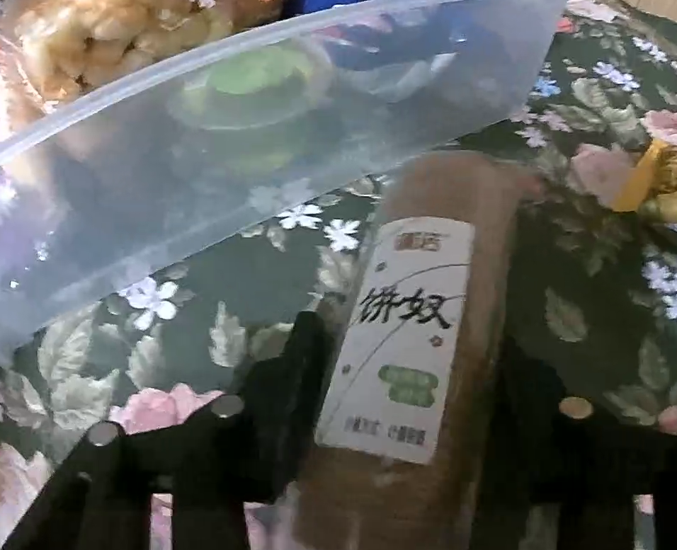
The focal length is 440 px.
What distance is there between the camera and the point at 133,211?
0.111m

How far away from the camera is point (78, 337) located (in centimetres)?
13.0

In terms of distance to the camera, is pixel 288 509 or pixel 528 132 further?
pixel 528 132

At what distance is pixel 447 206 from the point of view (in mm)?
107

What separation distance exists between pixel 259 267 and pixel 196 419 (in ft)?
0.223

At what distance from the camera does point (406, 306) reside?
9.6cm

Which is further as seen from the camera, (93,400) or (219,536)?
(93,400)

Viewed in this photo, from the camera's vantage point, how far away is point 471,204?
0.352ft

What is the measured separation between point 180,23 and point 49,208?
0.065 m

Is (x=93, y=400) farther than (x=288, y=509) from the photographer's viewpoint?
Yes

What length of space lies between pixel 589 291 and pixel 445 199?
2.50 inches

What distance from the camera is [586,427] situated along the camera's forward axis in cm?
6.8

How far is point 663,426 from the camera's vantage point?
10.1 cm

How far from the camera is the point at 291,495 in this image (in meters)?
0.085

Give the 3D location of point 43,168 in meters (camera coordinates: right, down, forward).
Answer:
(-0.069, -0.021, 0.081)

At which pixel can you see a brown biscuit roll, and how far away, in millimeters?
(404, 358), 89 millimeters

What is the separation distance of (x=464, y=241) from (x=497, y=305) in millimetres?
18

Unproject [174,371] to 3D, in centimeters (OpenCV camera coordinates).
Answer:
(-5.0, 3.0, 12.5)
